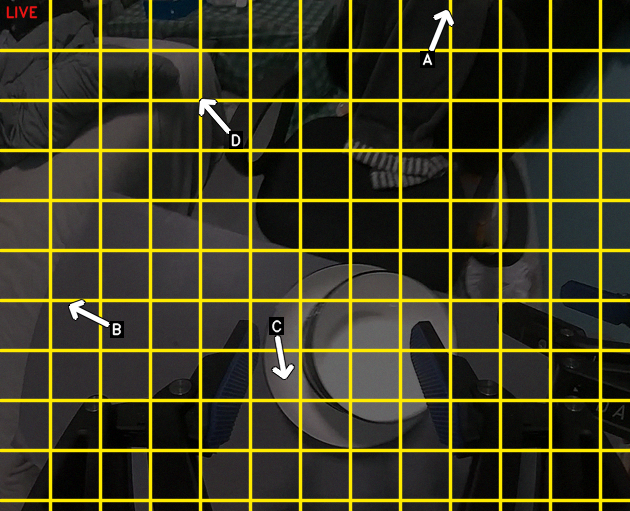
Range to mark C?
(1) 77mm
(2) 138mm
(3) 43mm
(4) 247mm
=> 4
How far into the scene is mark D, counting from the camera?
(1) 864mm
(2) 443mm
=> 1
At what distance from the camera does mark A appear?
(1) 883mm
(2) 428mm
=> 2
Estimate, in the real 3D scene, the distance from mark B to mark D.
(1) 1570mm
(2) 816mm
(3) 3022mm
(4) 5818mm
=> 2
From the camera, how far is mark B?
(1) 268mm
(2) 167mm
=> 1
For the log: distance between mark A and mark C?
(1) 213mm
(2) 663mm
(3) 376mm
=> 2
